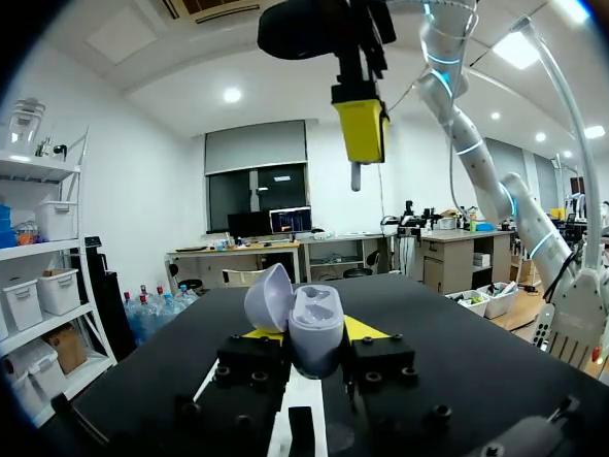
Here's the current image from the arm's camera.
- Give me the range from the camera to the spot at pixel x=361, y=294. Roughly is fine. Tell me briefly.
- 0.6 metres, roughly.
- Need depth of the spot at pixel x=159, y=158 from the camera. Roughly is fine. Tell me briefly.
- Depth: 2.2 metres.
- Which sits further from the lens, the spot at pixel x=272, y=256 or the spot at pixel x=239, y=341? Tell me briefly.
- The spot at pixel x=272, y=256, it's more distant.
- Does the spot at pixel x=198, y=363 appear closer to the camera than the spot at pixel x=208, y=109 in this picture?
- Yes.
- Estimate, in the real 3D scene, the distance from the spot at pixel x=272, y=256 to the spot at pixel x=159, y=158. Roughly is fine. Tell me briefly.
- Estimated: 1.9 metres.
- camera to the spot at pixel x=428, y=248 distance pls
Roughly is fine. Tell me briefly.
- Around 1.8 metres.
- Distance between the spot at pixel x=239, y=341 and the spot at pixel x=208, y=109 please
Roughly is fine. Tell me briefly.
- It's about 2.9 metres.
